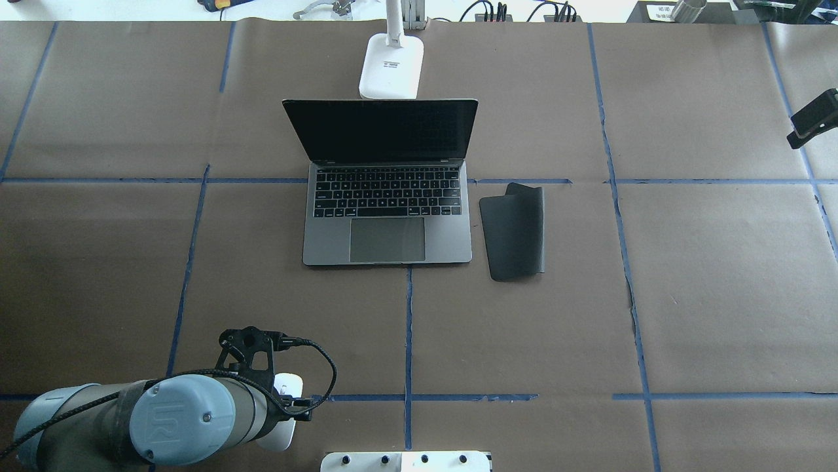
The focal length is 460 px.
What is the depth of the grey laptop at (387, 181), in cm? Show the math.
Real span ≈ 31.0 cm
Edge pixels: (307, 181), (467, 181)
Apparent span = 467 - 307 = 160 px
Depth = focal length · real span / apparent span = 460 · 31.0 / 160 = 89.1 cm
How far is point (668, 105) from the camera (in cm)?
97.0
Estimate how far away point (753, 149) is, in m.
0.93
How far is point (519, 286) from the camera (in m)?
0.82
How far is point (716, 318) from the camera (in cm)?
80.9
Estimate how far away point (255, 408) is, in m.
0.50
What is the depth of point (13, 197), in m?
0.87
